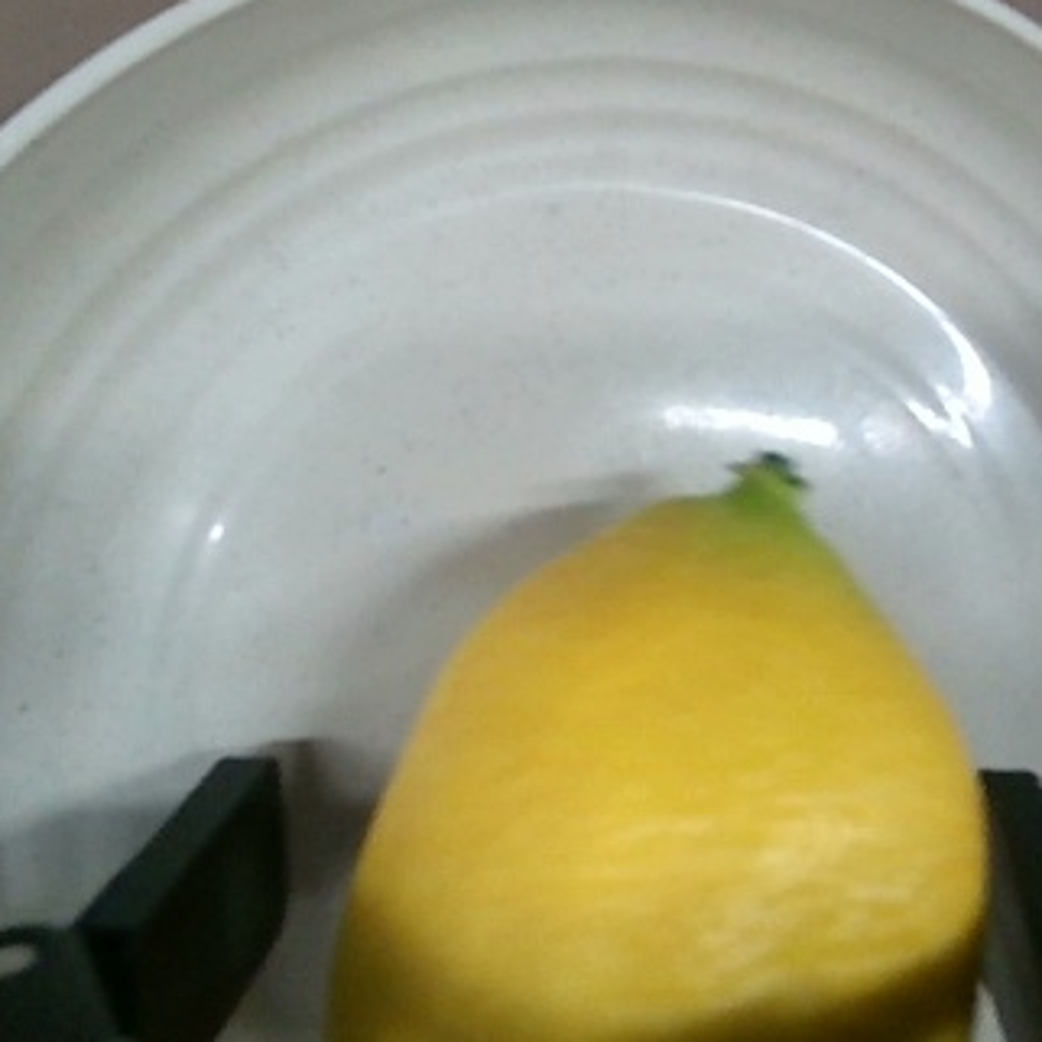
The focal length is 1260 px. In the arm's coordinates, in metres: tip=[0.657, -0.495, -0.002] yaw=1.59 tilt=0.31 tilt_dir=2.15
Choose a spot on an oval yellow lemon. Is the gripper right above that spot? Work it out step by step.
Oval yellow lemon: at (670, 839)
Going straight down, the gripper lands at: (629, 837)
Gap right in the image ≈ -0.007 m (as if seen from straight overhead; perspective puts the point's pixel right of the landing spot)
Gap up in the image ≈ 0.015 m
Image right, in the arm's axes = (cos(yaw), sin(yaw)) = (cos(1.59), sin(1.59)) = (-0.019, 1.000)
Image up, in the arm's axes = (-sin(yaw), cos(yaw)) = (-1.000, -0.019)
Move = gap right × image right + gap up × image up = -0.007 × (-0.019, 1.000) + 0.015 × (-1.000, -0.019) = (-0.015, -0.007) m
Target = tip + move = (0.657, -0.495) + (-0.015, -0.007) = (0.642, -0.502) m
Length of the move = √((-0.015)² + (-0.007)²) = 0.017 m
Lined up (within 0.02 m)? 0.017 < 0.02, so yes
